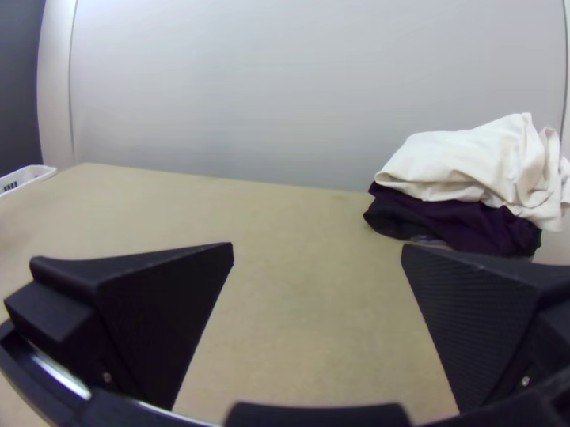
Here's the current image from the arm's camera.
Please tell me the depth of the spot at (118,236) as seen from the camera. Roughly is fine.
0.37 meters
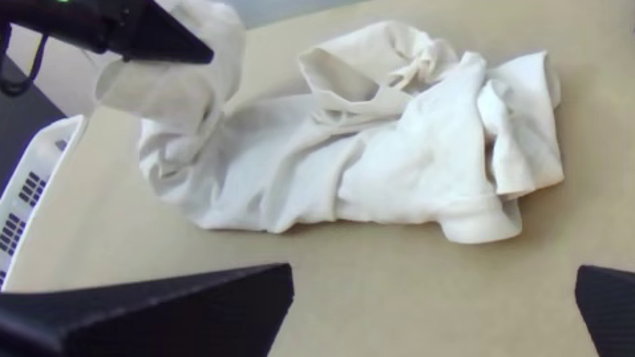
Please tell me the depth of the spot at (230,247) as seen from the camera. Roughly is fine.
0.43 meters
